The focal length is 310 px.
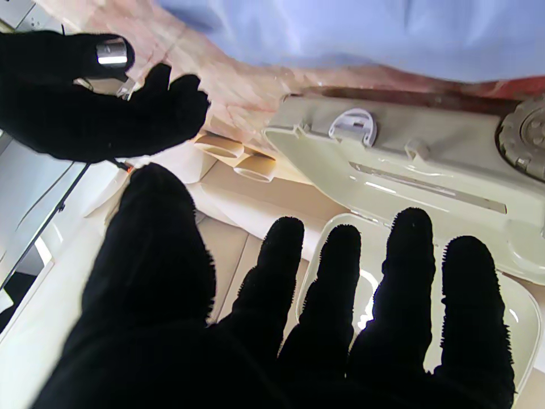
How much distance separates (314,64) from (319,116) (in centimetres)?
6.3

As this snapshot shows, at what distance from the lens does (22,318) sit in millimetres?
898

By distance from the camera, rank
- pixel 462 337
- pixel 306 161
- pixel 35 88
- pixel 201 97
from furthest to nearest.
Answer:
pixel 306 161
pixel 201 97
pixel 35 88
pixel 462 337

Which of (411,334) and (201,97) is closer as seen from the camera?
(411,334)

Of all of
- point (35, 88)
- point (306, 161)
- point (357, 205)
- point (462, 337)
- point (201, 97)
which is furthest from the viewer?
point (357, 205)

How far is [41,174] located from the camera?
2034mm

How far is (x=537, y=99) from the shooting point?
173mm

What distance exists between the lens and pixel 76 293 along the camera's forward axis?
83.0cm

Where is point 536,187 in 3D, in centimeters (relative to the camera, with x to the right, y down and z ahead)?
(13.8, -0.9, 15.5)

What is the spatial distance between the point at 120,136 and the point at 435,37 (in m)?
0.189

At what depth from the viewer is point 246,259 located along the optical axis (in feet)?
1.977

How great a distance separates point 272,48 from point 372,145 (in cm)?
9.3

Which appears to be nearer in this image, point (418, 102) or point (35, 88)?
point (35, 88)

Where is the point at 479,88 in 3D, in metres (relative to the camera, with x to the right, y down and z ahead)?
(0.140, -0.078, 0.203)

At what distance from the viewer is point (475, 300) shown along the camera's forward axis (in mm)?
97

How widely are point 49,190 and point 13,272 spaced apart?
1.608 ft

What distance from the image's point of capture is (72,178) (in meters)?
1.786

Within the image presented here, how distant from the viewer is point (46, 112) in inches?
7.54

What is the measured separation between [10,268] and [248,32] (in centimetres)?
201.5

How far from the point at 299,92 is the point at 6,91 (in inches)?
9.91

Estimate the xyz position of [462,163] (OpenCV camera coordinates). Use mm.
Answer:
(111, -24, 177)

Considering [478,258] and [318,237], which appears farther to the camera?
[318,237]

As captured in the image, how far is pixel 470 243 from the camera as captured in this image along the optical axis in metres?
0.112
